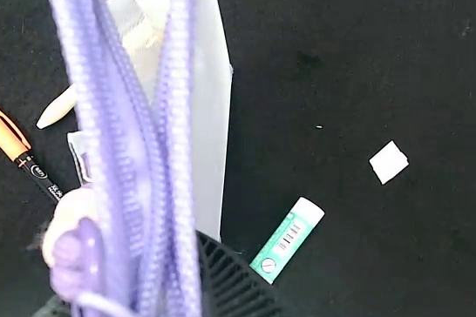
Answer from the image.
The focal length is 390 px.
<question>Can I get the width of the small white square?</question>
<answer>Approximately 2.4 cm.</answer>
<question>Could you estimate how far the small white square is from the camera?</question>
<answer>Approximately 28.5 cm.</answer>
